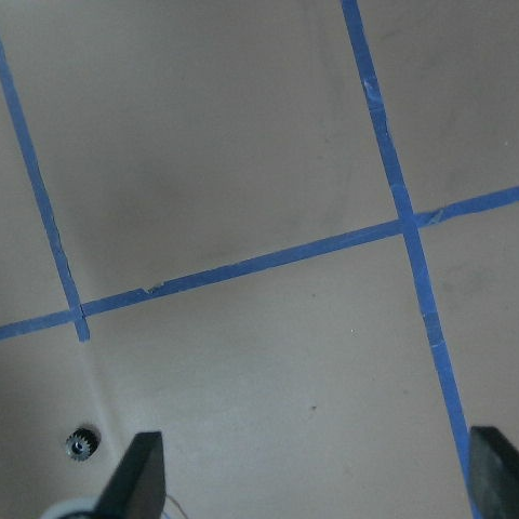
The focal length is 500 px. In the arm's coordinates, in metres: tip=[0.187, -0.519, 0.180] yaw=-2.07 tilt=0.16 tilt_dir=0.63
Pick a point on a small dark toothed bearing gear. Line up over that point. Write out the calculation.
Small dark toothed bearing gear: at (82, 442)
Where the gripper would land: (333, 330)
Offset right in the picture ≈ -0.190 m
Offset up in the picture ≈ -0.088 m
Picture right, in the arm's axes = (cos(yaw), sin(yaw)) = (cos(-2.07), sin(-2.07)) = (-0.479, -0.878)
Picture up, in the arm's axes = (-sin(yaw), cos(yaw)) = (0.878, -0.479)
Move = offset right × picture right + offset up × picture up = -0.190 × (-0.479, -0.878) + (-0.088) × (0.878, -0.479) = (0.014, 0.209) m
New position = tip + move = (0.187, -0.519) + (0.014, 0.209) = (0.201, -0.310) m
Length of the move = √(0.014² + 0.209²) = 0.209 m
Already lined up (within 0.02 m)? 0.209 ≥ 0.02, so no
